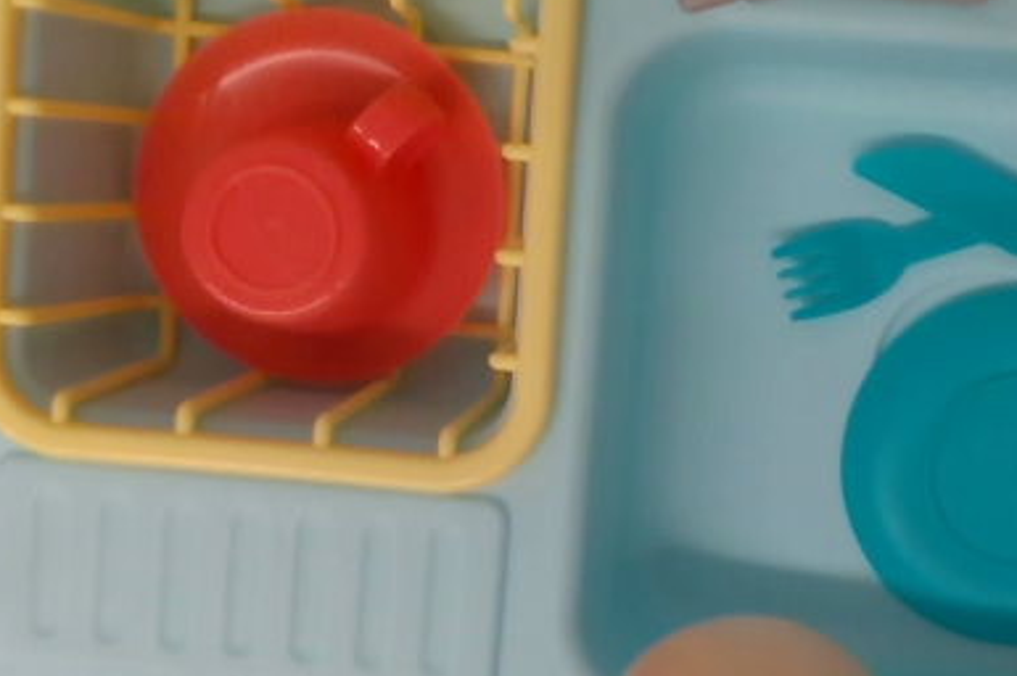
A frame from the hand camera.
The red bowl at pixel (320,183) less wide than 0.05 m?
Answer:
No
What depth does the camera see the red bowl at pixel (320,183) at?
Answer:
Approx. 39.6 cm
